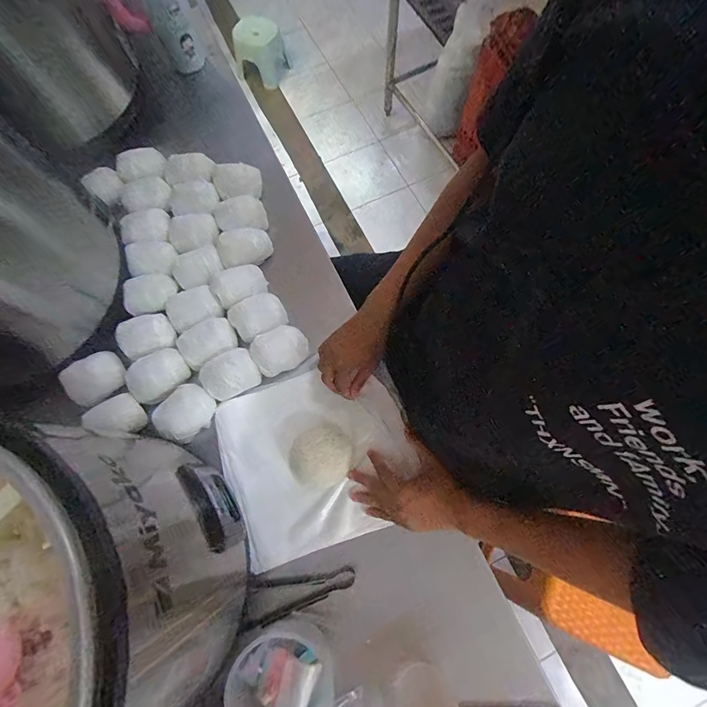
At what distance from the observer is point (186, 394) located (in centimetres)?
58.0

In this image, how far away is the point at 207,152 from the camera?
3.201ft

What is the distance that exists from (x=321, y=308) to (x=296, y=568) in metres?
0.490

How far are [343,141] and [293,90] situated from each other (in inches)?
13.30

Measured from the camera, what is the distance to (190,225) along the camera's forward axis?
0.666 metres

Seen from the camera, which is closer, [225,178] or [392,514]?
[392,514]

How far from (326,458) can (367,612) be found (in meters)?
0.215

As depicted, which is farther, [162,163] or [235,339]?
[162,163]

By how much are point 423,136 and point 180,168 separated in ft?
4.308

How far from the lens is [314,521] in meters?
0.543

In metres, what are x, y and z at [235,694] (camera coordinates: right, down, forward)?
(-0.146, 0.422, 0.457)

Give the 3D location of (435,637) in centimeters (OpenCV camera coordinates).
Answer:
(11.3, 39.1, 50.7)

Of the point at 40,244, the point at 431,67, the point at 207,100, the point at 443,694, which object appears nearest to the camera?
the point at 443,694

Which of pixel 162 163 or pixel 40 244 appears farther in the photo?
pixel 162 163

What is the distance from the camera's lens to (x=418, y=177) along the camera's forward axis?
1.691 metres

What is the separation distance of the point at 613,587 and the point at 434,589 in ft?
0.900

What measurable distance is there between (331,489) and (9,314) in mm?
528

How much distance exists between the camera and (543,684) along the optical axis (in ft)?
1.581

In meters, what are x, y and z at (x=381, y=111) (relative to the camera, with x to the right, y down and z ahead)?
(0.130, -1.143, 1.739)

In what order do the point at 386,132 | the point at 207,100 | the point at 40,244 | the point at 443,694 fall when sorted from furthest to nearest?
the point at 386,132 > the point at 207,100 > the point at 40,244 > the point at 443,694

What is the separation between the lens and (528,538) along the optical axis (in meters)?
0.388

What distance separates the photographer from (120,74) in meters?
0.707

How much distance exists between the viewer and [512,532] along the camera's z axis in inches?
15.84
